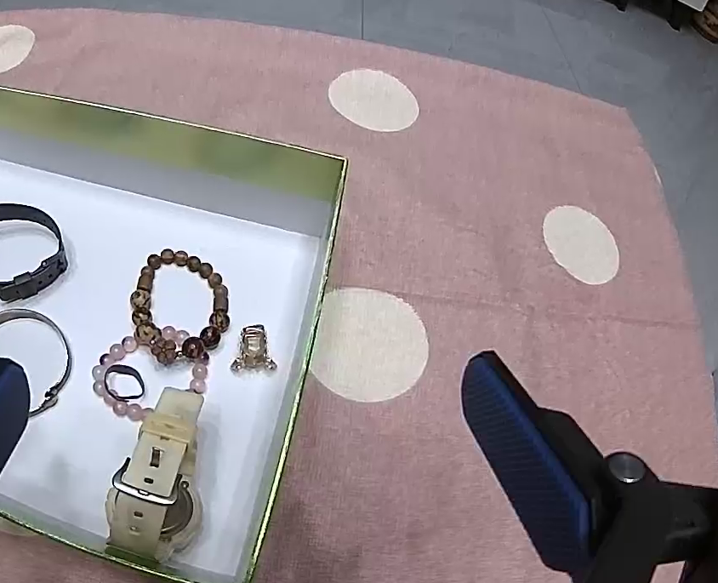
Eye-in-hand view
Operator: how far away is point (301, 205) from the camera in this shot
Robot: I'd estimate 11.4 in.
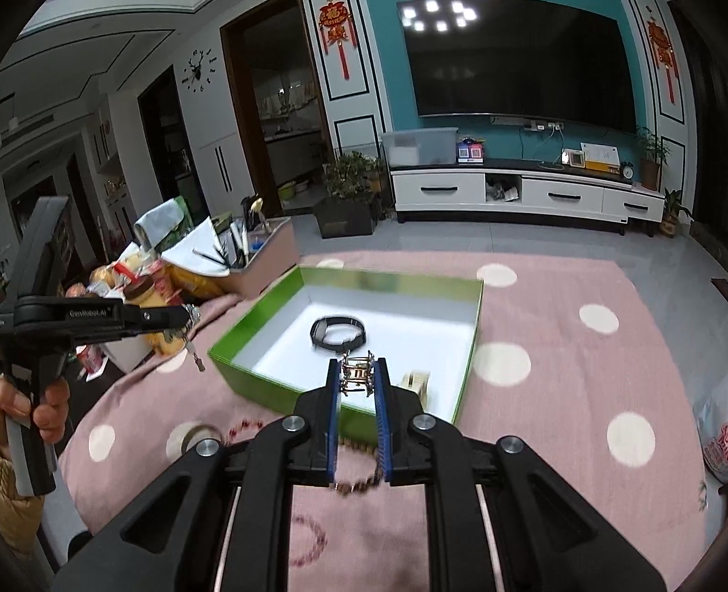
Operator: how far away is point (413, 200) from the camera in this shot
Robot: I'd estimate 70.6 in.
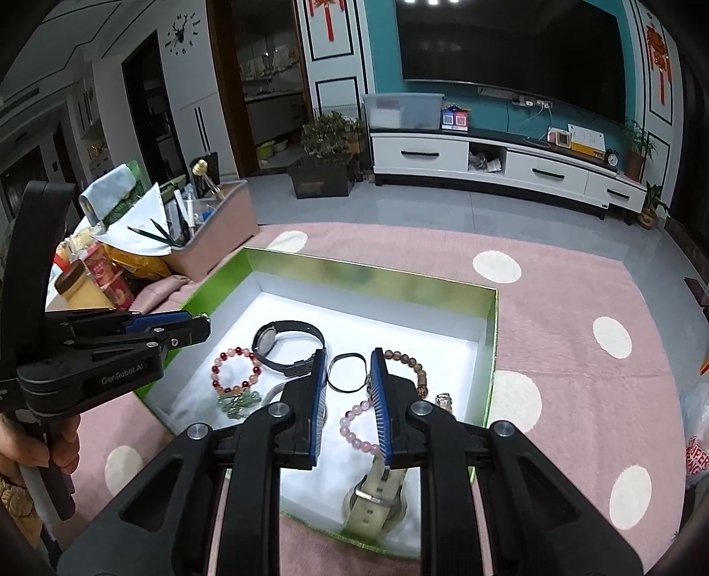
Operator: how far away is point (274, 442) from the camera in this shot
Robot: I'd estimate 2.6 in.
